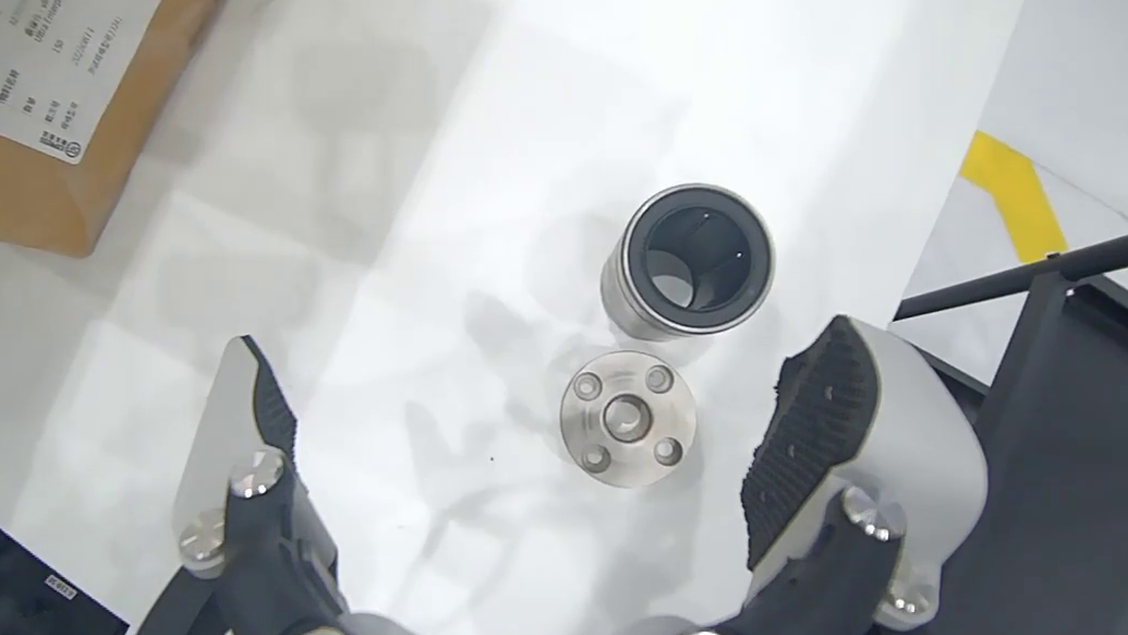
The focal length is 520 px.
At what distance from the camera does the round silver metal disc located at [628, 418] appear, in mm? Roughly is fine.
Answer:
226 mm.
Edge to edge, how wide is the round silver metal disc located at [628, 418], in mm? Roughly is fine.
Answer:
57 mm.
